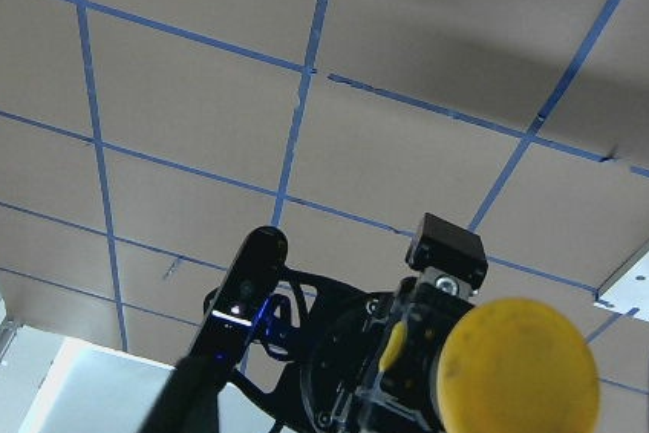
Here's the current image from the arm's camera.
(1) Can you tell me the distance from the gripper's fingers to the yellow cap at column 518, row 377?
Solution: Something like 2.1 cm.
